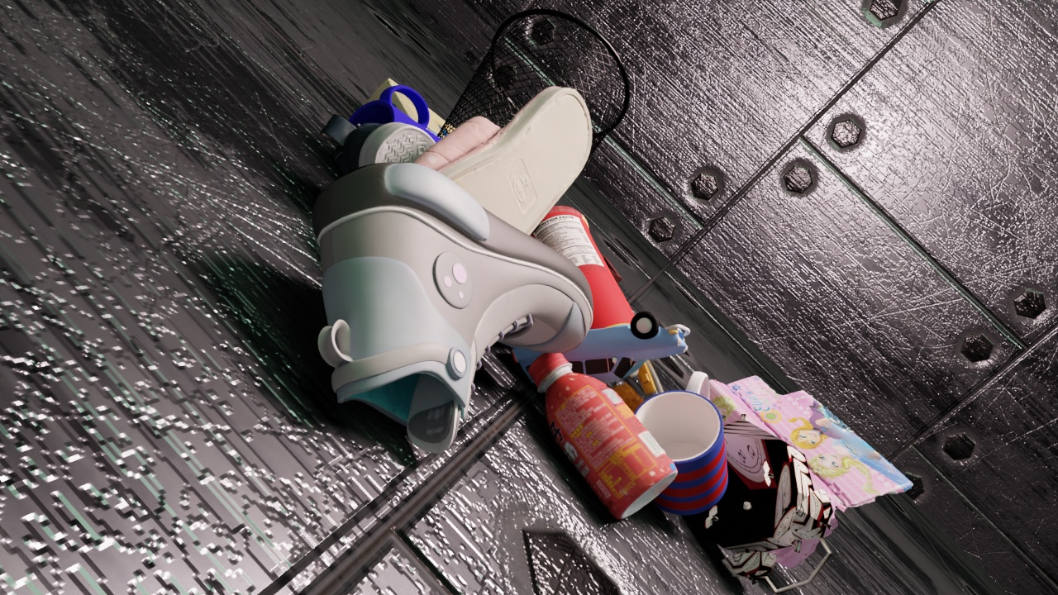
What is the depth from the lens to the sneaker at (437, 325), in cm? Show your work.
Opposite edges: (429, 168), (429, 452)
Real size across the view ≈ 18.7 cm
Apparent size = 452 - 168 = 284 px
Focal length ≈ 760 px
Distance = focal length · real size / apparent size = 760 · 18.7 / 284 = 50.0 cm
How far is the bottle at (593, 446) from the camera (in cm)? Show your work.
Opposite edges: (539, 356), (651, 502)
Real size across the view ≈ 14.3 cm
Apparent size = √((651 - 539)² + (502 - 356)²) = 184 px
Distance = focal length · real size / apparent size = 760 · 14.3 / 184 = 59.1 cm
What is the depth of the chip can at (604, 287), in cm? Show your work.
Opposite edges: (545, 216), (617, 380)
Real size across the view ≈ 20.2 cm
Apparent size = √((617 - 545)² + (380 - 216)²) = 179 px
Distance = focal length · real size / apparent size = 760 · 20.2 / 179 = 85.8 cm
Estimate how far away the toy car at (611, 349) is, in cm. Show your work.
Opposite edges: (522, 370), (684, 325)
Real size across the view ≈ 14.5 cm
Apparent size = √((684 - 522)² + (370 - 325)²) = 168 px
Distance = focal length · real size / apparent size = 760 · 14.5 / 168 = 65.6 cm
